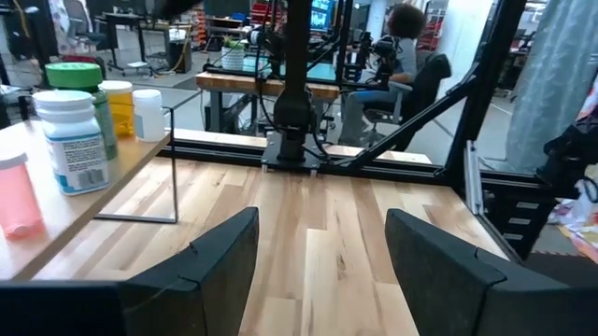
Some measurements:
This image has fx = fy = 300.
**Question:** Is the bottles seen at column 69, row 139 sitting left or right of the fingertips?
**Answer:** left

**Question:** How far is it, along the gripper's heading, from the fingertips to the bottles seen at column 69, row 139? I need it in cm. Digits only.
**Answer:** 14.6

